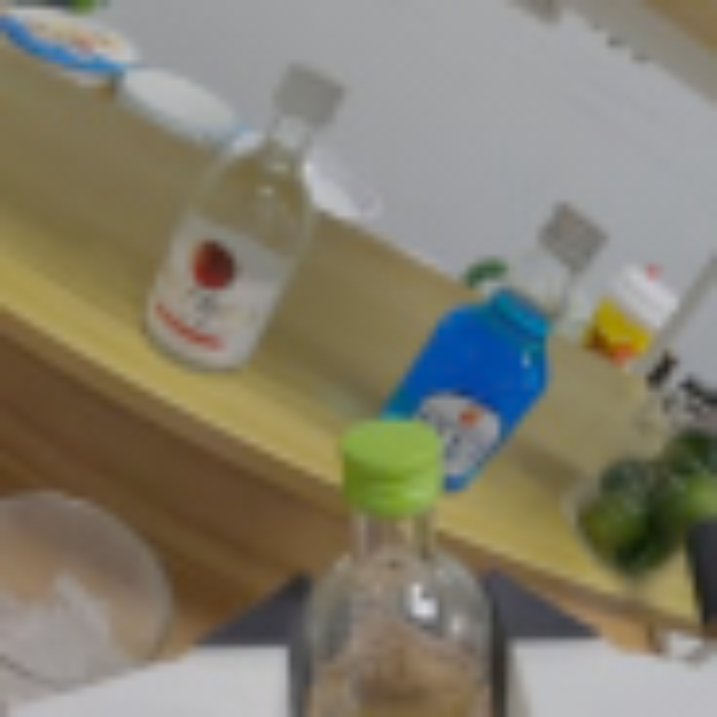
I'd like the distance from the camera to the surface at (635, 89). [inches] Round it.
About 69 in.
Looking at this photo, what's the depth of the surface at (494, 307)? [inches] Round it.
Somewhere near 8 in.
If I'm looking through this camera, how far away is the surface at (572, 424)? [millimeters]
307 mm or so.
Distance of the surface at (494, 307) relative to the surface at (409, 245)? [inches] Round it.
It's about 76 in.
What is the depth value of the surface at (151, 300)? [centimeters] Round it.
I'd say 21 cm.
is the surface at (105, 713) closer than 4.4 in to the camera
yes
